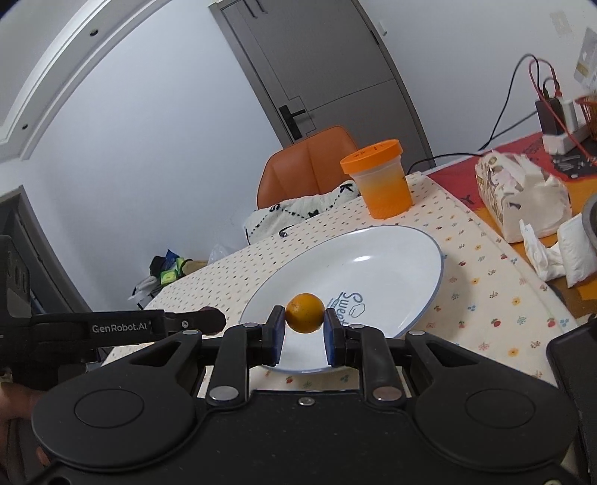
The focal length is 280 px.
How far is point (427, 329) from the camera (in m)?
0.202
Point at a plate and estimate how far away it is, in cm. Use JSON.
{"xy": [380, 275], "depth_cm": 28.4}
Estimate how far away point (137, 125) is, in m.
1.607
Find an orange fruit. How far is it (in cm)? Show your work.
Pixel: (305, 309)
Opposite edges: (305, 293), (305, 333)
Size in the image = 333 - 293 = 40 px
Actual size ≈ 2.0 cm
Distance from the camera = focal length · actual size / size in the image = 280 · 2.0 / 40 = 14.0 cm
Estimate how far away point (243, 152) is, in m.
1.702
